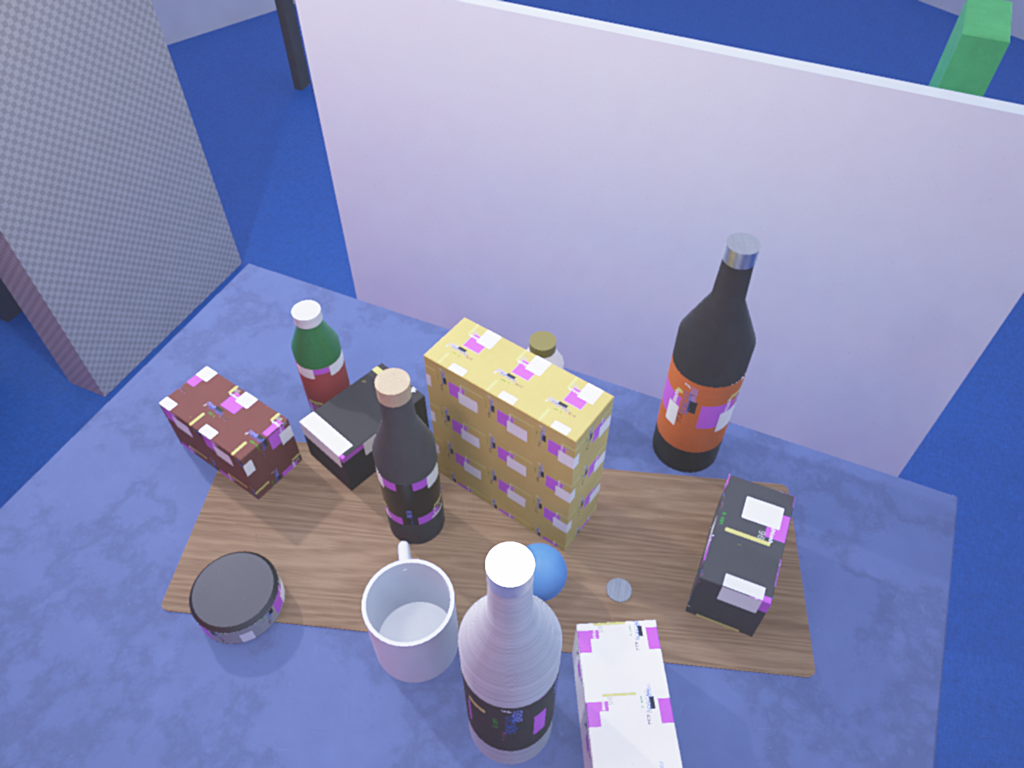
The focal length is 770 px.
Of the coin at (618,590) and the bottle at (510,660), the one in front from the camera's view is the bottle.
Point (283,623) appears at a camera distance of 76.6 cm.
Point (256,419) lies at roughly 83.1 cm from the camera.
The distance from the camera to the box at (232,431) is 82.1 cm.
